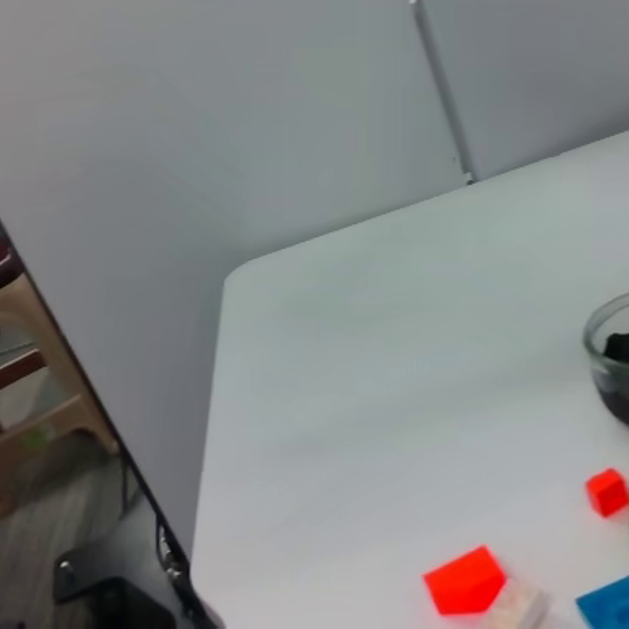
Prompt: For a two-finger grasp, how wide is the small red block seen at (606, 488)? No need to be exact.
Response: Roughly 0.02 m.

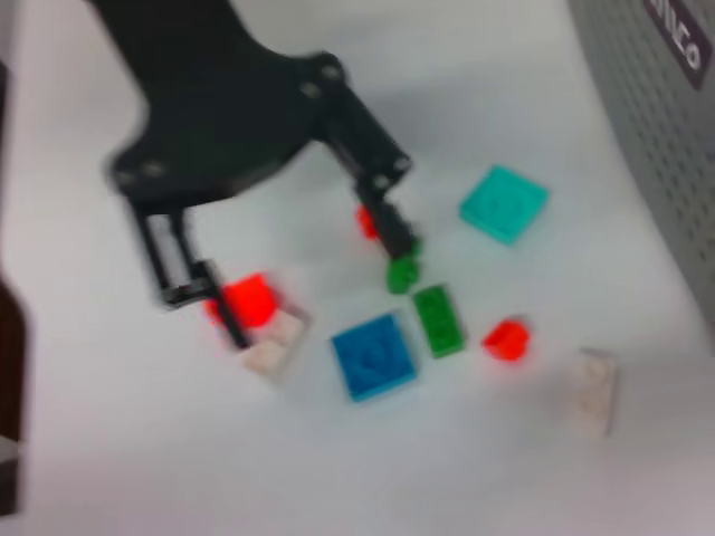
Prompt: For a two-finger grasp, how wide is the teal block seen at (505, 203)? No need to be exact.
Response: Roughly 0.03 m.

